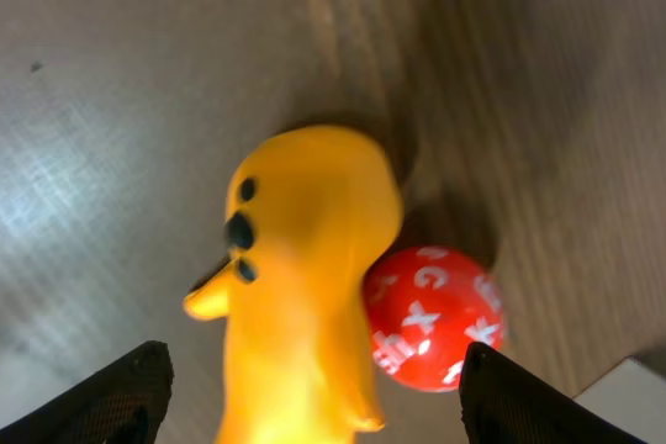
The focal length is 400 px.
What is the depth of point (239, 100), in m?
0.18
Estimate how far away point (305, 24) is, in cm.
17.2
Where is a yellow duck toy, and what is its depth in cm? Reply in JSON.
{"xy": [312, 201], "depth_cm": 13.2}
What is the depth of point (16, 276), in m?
0.18
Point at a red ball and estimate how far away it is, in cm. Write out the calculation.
Pixel: (431, 294)
Endpoints: (424, 247), (446, 390)
Span in the image = sqrt((446 - 424)**2 + (390 - 247)**2) = 145 px
Real span ~ 6.0 cm
Depth = focal length * real span / span in the image = 400 * 6.0 / 145 = 16.6 cm
